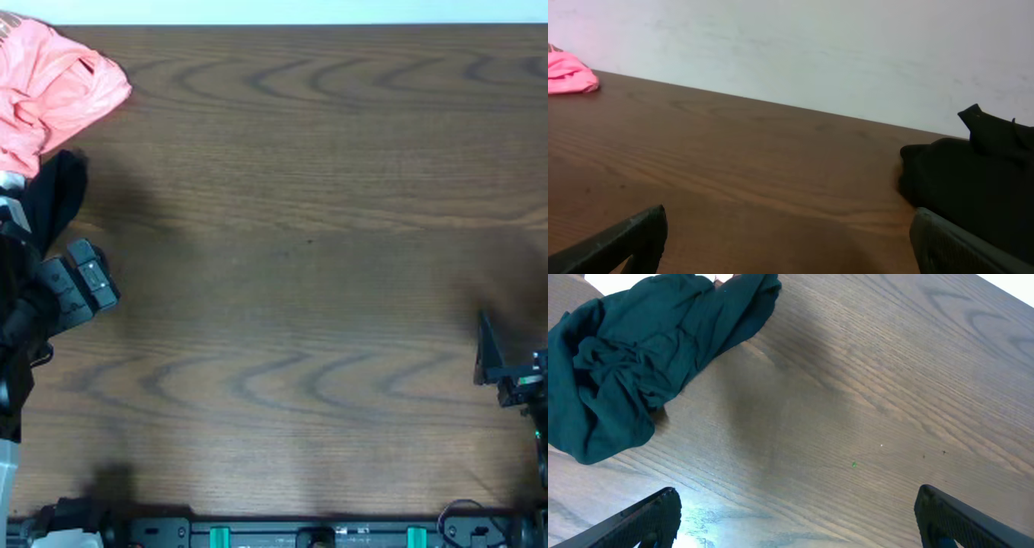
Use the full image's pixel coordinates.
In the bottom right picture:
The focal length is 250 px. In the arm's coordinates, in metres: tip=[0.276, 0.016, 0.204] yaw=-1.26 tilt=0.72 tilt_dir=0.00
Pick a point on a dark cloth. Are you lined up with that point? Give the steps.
Dark cloth: pixel (639, 358)
Going straight down, the gripper lands at: (744, 477)
Error right in the image ≈ -0.116 m
Error up in the image ≈ 0.117 m
Image right, in the arm's axes = (cos(yaw), sin(yaw)) = (cos(-1.26), sin(-1.26)) = (0.306, -0.952)
Image up, in the arm's axes = (-sin(yaw), cos(yaw)) = (0.952, 0.306)
Move = error right × image right + error up × image up = -0.116 × (0.306, -0.952) + 0.117 × (0.952, 0.306) = (0.076, 0.146) m
Target = tip + move = (0.276, 0.016) + (0.076, 0.146) = (0.352, 0.162) m
Length of the move = √(0.076² + 0.146²) = 0.165 m
Lined up (within 0.02 m)? 0.165 ≥ 0.02, so no
